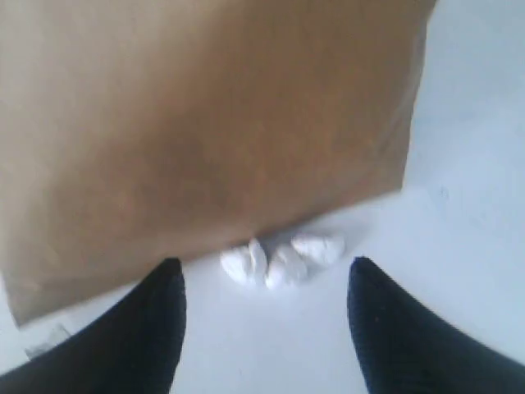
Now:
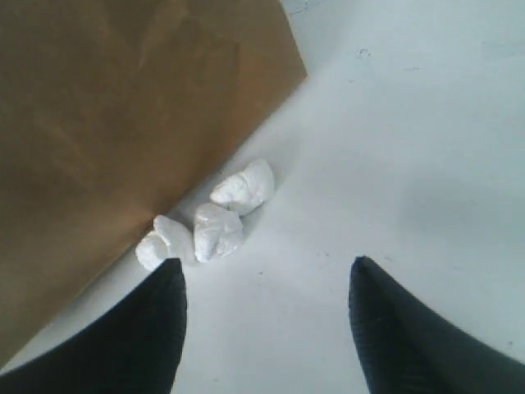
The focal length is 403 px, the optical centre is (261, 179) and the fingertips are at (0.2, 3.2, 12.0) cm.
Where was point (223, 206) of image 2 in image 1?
[299, 255]
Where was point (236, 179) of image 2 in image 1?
[320, 241]
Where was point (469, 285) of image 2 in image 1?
out of view
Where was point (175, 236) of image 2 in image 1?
[260, 261]
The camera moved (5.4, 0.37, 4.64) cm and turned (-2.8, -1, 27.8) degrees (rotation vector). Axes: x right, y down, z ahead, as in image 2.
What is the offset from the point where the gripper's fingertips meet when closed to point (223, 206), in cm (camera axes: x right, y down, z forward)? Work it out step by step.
Match in image 1: (299, 255)
Lens distortion: small
Corrected for the turn = (299, 255) rotated by (2.8, 1, -27.8) degrees = (332, 208)
Disparity in x = 332 − 223 = 109 px
Pixels from centre = 332 − 261 = 71 px
Depth = (focal length × move right − pixels from centre × move ahead) ÷ disparity = (403 × 5.4 − 71 × 4.64) ÷ 109 = (2176.2 − 329.44) ÷ 109 = 1846.76 ÷ 109 = 16.9 cm
Right of the camera = (x − centre x) × depth ÷ focal length = (223 − 261) × 16.9 ÷ 403 = -1.6 cm
Down from the camera = (y − centre y) × depth ÷ focal length = (206 − 179) × 16.9 ÷ 403 = 1.1 cm
Offset = (right, down, depth) − fingertips = (-1.6, 1.1, 16.9) − (0.2, 3.2, 12.0) = (-1.8, -2.1, 4.9) cm
Between the fingers? no
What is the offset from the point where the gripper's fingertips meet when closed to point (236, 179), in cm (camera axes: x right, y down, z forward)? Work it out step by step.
Match in image 1: (320, 241)
Lens distortion: small
Corrected for the turn = (320, 241) rotated by (2.8, 1, -27.8) degrees = (344, 186)
Disparity in x = 344 − 236 = 108 px
Pixels from centre = 344 − 261 = 83 px
Depth = (focal length × move right − pixels from centre × move ahead) ÷ disparity = (403 × 5.4 − 83 × 4.64) ÷ 108 = (2176.2 − 385.12) ÷ 108 = 1791.08 ÷ 108 = 16.6 cm
Right of the camera = (x − centre x) × depth ÷ focal length = (236 − 261) × 16.6 ÷ 403 = -1.0 cm
Down from the camera = (y − centre y) × depth ÷ focal length = (179 − 179) × 16.6 ÷ 403 = 0.0 cm
Offset = (right, down, depth) − fingertips = (-1.0, 0.0, 16.6) − (0.2, 3.2, 12.0) = (-1.2, -3.2, 4.6) cm
Between the fingers? no
